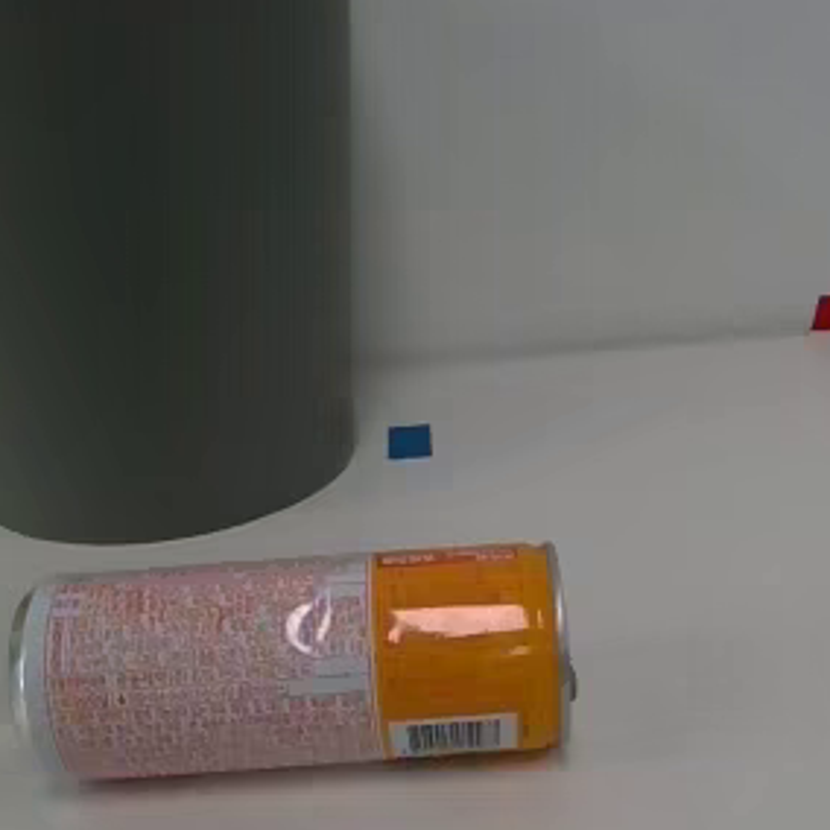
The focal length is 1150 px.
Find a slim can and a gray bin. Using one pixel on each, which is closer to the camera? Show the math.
Slim can: at (299, 661), depth ~ 27.1 cm
Gray bin: at (89, 147), depth ~ 34.7 cm
Comparison: 27.1 < 34.7
Closer: slim can
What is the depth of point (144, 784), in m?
0.296
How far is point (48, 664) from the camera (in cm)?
27.0
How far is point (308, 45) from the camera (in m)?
0.376
